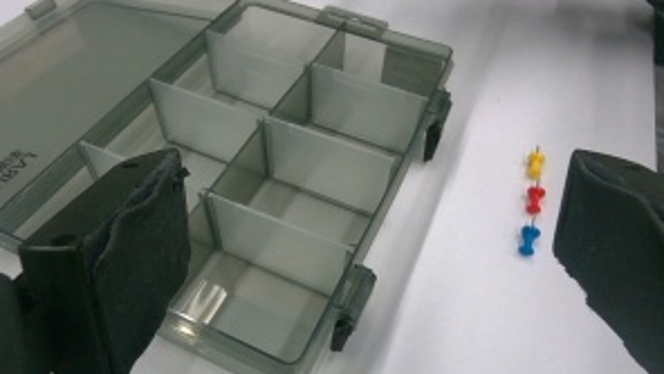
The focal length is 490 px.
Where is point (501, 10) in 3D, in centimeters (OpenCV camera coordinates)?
(13.4, -14.0, 38.4)

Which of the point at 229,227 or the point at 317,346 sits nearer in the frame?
the point at 317,346

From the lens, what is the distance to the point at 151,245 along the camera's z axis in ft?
0.270

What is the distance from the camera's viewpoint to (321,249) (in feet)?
0.612

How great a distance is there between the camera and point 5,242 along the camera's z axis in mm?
179

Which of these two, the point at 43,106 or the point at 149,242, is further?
the point at 43,106

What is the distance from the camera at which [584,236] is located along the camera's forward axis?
3.35 inches

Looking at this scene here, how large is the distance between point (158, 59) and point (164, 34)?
2.9 centimetres

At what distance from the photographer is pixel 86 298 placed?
0.223 ft

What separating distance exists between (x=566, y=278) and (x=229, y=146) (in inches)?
6.87

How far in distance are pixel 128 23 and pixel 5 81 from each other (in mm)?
89

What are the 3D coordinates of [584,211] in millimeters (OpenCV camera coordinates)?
(45, 4, 85)

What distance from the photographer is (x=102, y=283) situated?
0.229 feet

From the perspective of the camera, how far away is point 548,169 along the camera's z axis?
0.270 m

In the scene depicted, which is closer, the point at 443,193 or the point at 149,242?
the point at 149,242

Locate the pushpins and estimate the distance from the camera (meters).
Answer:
(535,202), 0.247 meters

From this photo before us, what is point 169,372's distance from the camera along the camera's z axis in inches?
7.38

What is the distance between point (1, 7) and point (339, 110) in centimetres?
26.5
